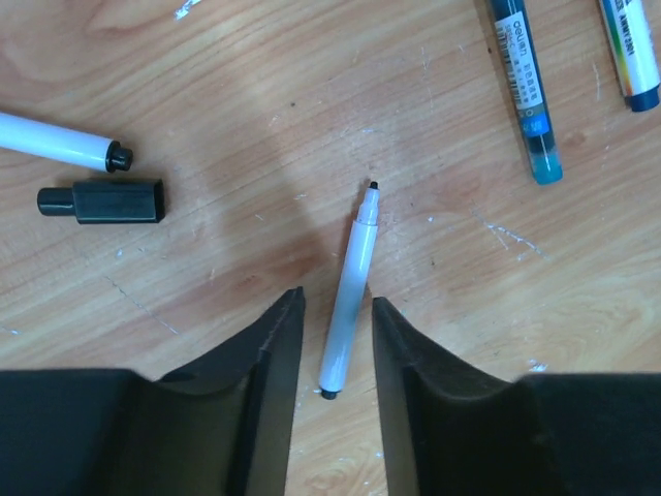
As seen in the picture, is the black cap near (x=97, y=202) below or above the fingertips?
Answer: The black cap near (x=97, y=202) appears above the fingertips in the picture.
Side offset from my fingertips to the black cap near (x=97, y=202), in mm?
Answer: Something like 71 millimetres to the left.
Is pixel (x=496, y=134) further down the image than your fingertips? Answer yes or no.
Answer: No.
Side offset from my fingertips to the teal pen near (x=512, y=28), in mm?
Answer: Something like 56 millimetres to the right.
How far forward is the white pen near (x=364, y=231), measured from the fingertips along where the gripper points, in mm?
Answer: 16 millimetres ahead.
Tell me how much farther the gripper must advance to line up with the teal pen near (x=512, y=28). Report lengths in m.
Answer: Around 0.056 metres to go.
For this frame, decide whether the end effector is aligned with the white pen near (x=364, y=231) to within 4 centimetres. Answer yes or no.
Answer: yes
